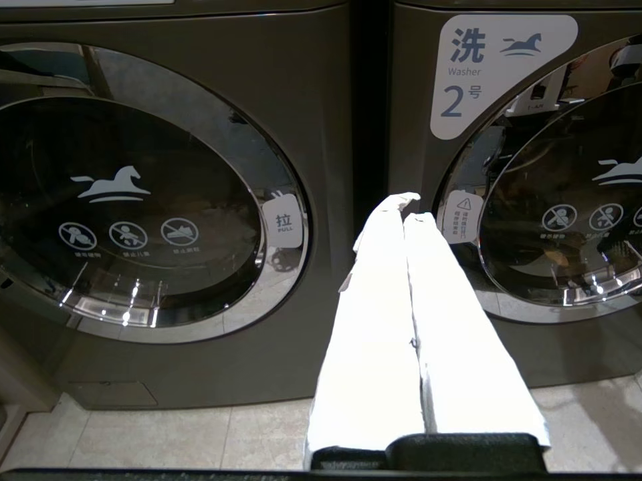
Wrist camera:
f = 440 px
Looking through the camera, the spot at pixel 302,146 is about 59 centimetres away.
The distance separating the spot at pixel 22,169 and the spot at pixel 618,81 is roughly 78 centimetres.
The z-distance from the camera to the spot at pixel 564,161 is 59 centimetres.
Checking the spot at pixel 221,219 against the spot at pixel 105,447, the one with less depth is the spot at pixel 221,219.
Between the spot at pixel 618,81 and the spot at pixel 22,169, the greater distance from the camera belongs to the spot at pixel 22,169.
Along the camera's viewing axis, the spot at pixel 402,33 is 49 centimetres out.
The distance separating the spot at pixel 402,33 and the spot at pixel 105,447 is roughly 111 centimetres.
